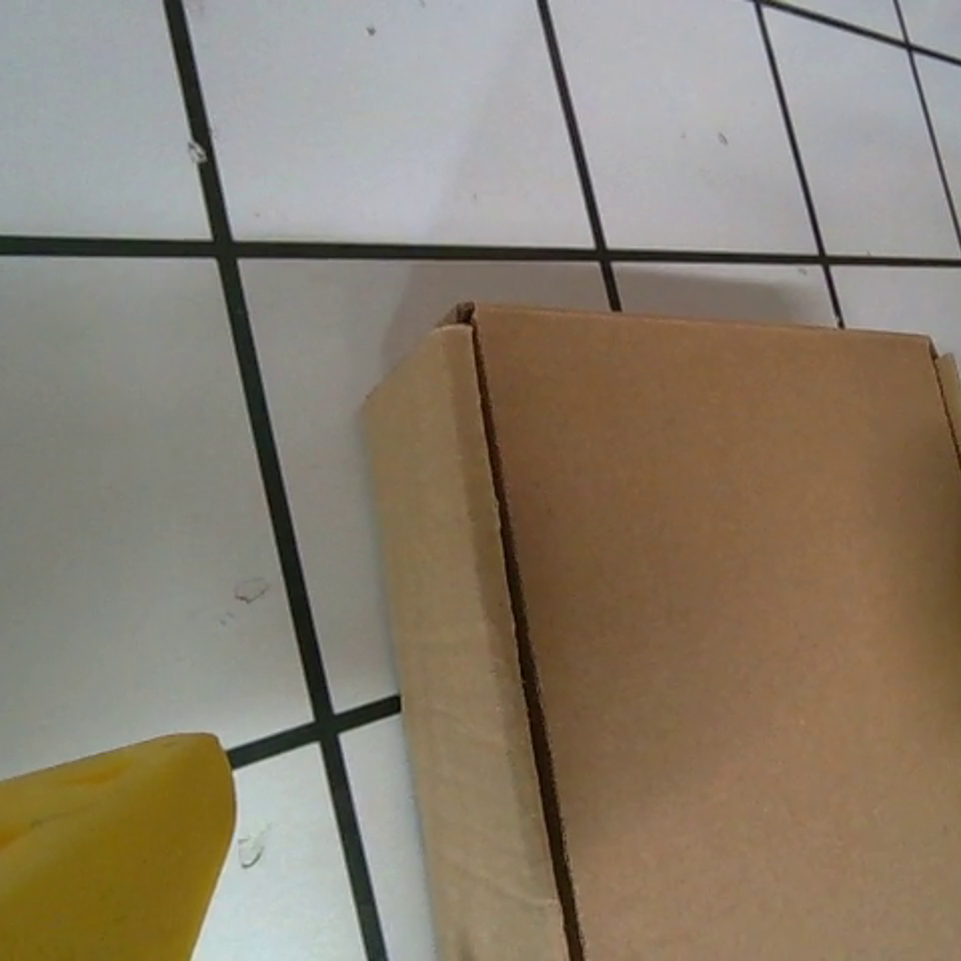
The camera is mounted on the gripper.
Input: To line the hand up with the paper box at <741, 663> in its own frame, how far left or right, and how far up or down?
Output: right by 1.1 in / down by 1.2 in
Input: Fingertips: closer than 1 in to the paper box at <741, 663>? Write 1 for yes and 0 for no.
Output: 0
